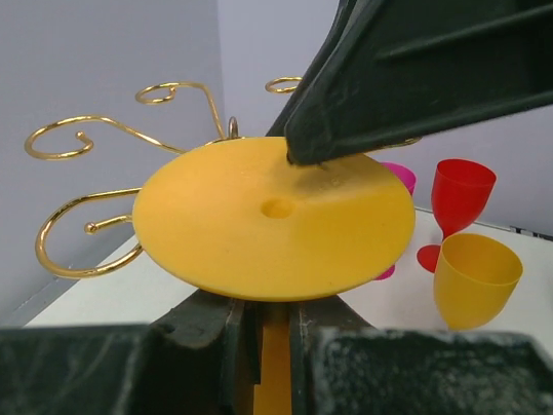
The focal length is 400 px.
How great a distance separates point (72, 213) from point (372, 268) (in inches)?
24.90

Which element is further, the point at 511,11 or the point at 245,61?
the point at 245,61

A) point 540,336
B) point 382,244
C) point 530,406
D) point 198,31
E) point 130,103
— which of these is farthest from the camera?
point 198,31

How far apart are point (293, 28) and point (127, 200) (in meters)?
0.45

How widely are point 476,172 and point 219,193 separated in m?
0.56

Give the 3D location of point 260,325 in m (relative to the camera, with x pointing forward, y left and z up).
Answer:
(0.080, 0.003, -0.023)

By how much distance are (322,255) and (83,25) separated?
59.6 cm

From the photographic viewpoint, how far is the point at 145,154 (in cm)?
74.1

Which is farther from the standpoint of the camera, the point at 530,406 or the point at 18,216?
the point at 18,216

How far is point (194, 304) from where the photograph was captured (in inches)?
3.49

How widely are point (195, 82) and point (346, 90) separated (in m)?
0.76

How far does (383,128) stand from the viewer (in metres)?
0.11

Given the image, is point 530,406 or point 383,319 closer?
point 530,406

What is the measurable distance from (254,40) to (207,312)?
0.82 meters

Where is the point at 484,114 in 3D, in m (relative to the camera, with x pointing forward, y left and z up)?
(0.104, -0.056, 0.025)

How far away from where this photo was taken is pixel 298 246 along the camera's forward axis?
9.7 cm

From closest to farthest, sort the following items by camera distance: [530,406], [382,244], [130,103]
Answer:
[530,406] → [382,244] → [130,103]

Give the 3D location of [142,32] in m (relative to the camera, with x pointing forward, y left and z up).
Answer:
(0.653, 0.216, 0.282)

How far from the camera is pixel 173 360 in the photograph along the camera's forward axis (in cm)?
3.7

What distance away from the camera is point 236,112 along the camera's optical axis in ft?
3.05

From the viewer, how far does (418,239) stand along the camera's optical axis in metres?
0.70

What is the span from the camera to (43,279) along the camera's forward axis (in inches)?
24.02

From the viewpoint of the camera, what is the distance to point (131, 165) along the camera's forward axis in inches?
28.19
